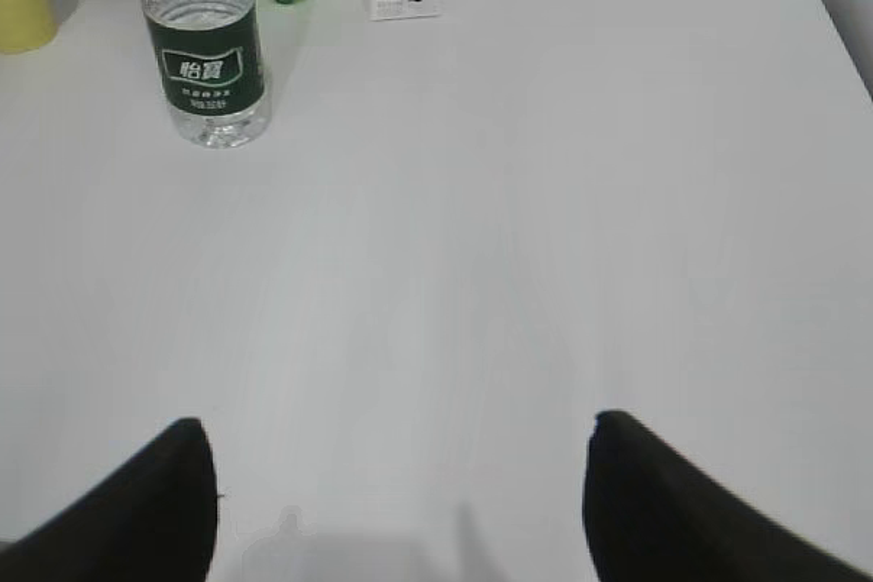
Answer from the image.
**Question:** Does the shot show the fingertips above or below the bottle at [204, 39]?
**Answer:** below

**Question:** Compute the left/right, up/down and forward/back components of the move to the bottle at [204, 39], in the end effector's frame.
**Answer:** left by 94mm, then up by 54mm, then forward by 281mm

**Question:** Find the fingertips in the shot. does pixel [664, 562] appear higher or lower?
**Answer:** lower

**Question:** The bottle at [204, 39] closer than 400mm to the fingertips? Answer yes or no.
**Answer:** yes

